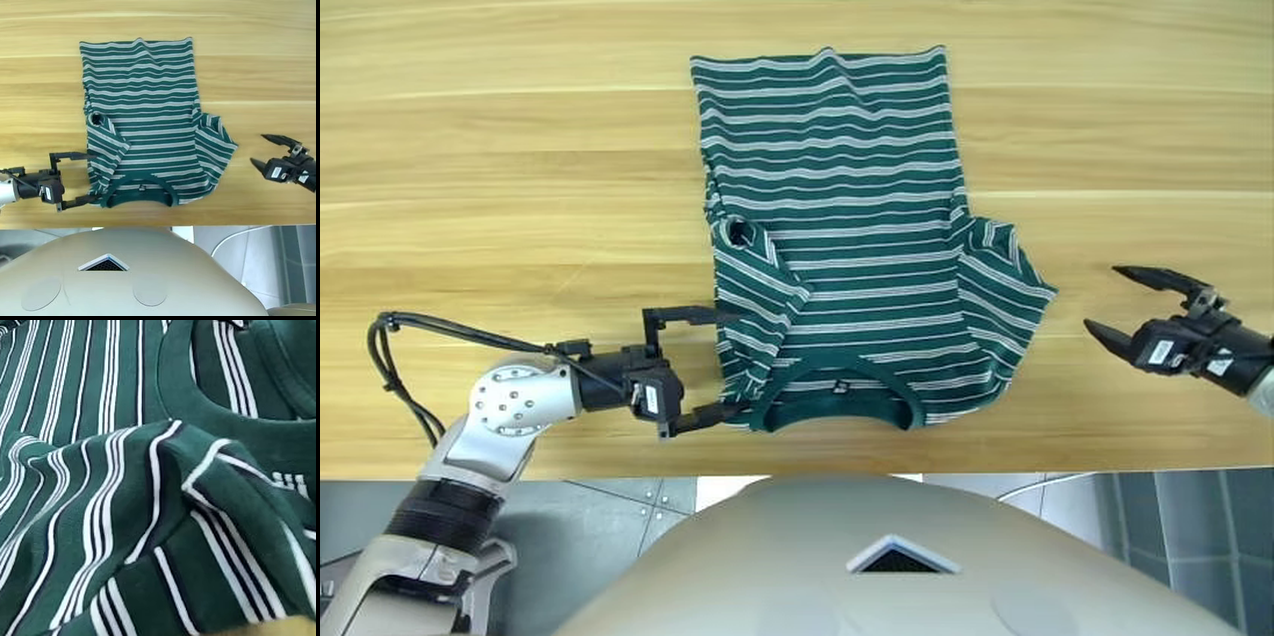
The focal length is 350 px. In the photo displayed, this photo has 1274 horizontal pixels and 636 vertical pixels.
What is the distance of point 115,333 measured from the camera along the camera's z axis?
0.672 ft

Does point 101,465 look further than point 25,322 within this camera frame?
No

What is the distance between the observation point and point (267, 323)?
0.144 meters

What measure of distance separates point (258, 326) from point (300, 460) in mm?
67

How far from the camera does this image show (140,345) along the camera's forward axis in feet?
0.609

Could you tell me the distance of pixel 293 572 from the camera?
0.090 meters

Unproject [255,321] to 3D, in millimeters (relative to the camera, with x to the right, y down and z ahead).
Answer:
(41, -67, 149)

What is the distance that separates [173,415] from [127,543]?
6.0 cm

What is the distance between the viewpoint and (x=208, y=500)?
0.324ft

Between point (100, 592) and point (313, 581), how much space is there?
0.188ft

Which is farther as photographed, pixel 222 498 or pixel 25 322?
pixel 25 322

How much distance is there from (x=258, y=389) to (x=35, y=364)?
16.5 centimetres

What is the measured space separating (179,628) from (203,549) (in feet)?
0.074

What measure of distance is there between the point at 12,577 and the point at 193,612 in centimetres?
6.6

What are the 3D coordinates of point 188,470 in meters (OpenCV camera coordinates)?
(0.009, -0.002, 0.101)

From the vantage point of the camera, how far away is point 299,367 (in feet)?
0.421

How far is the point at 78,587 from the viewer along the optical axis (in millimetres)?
109

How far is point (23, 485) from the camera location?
0.160 meters

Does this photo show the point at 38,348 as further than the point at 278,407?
Yes

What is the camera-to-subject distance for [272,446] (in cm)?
11.6

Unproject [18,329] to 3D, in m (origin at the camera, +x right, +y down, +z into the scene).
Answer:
(-0.114, -0.121, 0.280)
